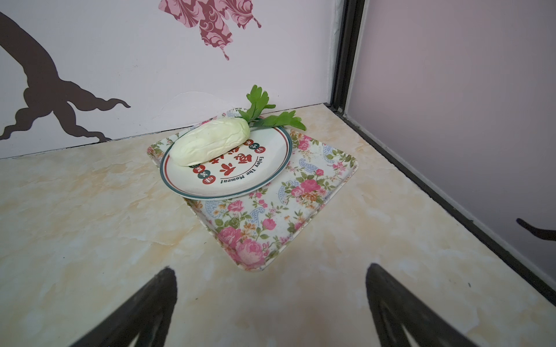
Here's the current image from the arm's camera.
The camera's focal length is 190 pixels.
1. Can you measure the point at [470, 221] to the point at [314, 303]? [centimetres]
About 24.4 cm
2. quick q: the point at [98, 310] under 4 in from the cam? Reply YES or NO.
NO
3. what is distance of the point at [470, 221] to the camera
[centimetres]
About 25.8 cm
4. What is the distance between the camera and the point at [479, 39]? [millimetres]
About 233 mm
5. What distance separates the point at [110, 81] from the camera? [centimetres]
About 37.6 cm
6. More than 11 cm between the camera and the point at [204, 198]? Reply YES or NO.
YES
